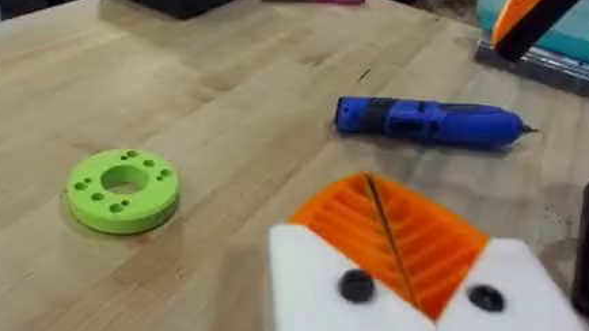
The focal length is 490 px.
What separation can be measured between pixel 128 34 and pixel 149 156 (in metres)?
0.301

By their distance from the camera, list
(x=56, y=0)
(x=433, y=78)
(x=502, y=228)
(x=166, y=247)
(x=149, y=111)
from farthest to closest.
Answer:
1. (x=56, y=0)
2. (x=433, y=78)
3. (x=149, y=111)
4. (x=502, y=228)
5. (x=166, y=247)

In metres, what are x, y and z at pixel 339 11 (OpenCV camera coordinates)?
(0.076, -0.264, 0.860)

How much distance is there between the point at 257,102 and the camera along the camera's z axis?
22.29 inches

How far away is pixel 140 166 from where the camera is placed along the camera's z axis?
406 mm

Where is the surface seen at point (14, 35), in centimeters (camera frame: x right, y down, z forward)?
(-34.9, -16.2, 58.7)

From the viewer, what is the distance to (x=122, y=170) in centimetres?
40.4

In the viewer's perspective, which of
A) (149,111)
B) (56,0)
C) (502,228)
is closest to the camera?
(502,228)

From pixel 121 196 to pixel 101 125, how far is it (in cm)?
13.3

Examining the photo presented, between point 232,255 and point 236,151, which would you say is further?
point 236,151

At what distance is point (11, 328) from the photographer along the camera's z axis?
0.950 feet

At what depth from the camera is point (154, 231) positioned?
1.237 ft

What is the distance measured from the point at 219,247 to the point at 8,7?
9.855 ft

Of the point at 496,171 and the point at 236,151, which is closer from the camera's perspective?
the point at 236,151

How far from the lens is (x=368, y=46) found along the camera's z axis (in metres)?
0.758

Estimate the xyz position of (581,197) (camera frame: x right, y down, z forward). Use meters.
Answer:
(0.289, 0.033, 0.531)

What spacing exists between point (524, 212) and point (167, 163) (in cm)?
33.8

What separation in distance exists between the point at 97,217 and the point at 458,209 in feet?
1.050

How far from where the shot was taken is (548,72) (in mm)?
739

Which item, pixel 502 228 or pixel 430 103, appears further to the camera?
pixel 430 103

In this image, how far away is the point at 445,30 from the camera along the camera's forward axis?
2.856 ft

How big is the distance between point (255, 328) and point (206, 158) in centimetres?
18.9

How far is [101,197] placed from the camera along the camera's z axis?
1.220 feet
